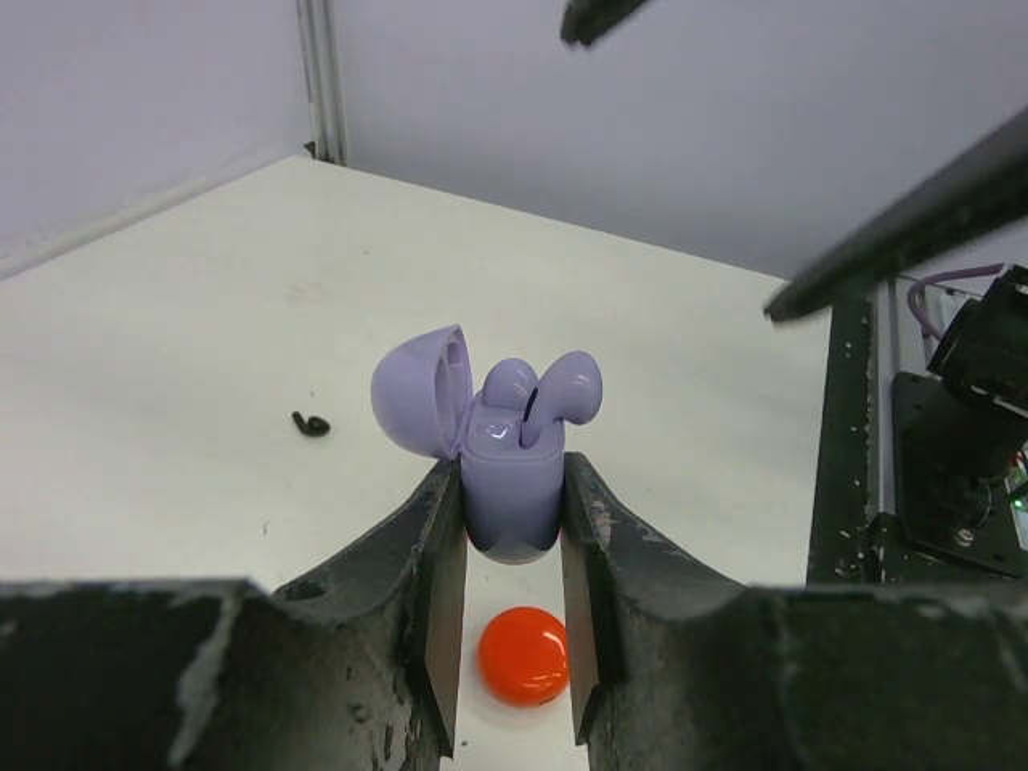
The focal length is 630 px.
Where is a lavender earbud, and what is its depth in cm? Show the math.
Pixel: (569, 394)
Edge pixels: (526, 410), (601, 377)
Apparent span = sqrt((601 - 526)^2 + (410 - 377)^2) = 82 px
Actual span ≈ 1.7 cm
Depth = focal length * actual span / apparent span = 630 * 1.7 / 82 = 13.1 cm
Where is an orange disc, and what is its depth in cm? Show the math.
Pixel: (522, 646)
Edge pixels: (523, 607), (523, 705)
Apparent span = 705 - 607 = 98 px
Actual span ≈ 4.6 cm
Depth = focal length * actual span / apparent span = 630 * 4.6 / 98 = 29.6 cm
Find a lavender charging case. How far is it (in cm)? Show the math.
Pixel: (426, 410)
Edge pixels: (407, 343), (558, 534)
Apparent span = sqrt((558 - 407)^2 + (534 - 343)^2) = 243 px
Actual span ≈ 4.8 cm
Depth = focal length * actual span / apparent span = 630 * 4.8 / 243 = 12.4 cm
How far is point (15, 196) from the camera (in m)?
0.552
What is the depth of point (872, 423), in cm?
50.6
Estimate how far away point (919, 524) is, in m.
0.401
